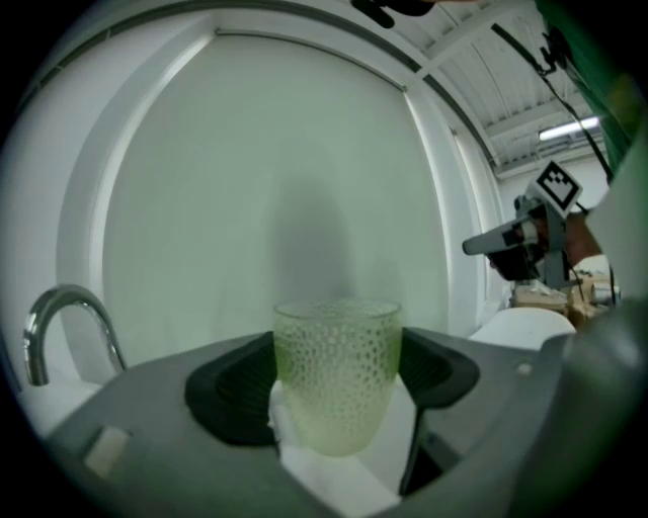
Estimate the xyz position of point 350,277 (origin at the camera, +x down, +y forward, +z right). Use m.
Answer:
(0.063, 0.482, 0.076)

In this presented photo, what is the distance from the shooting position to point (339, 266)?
0.47m

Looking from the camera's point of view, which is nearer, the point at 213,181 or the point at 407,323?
the point at 213,181

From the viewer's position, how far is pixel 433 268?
736 mm

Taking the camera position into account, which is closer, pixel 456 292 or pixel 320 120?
pixel 320 120

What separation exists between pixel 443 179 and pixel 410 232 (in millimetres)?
622

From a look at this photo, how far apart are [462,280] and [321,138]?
1122mm

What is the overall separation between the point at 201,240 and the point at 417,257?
810 millimetres

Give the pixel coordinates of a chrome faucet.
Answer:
[42, 313]

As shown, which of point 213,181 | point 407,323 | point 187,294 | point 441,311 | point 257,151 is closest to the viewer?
point 187,294

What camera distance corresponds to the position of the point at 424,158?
2.674 feet

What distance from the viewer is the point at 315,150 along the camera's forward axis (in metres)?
0.46

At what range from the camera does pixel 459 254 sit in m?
0.81

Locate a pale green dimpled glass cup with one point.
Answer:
(338, 376)

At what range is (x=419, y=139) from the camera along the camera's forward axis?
0.83 m

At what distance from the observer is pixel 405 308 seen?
60.1cm

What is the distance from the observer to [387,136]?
2.126 ft

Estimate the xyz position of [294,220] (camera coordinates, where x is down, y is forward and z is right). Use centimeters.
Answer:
(-10.6, 41.3, -9.2)

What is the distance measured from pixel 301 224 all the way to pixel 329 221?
3.60 inches
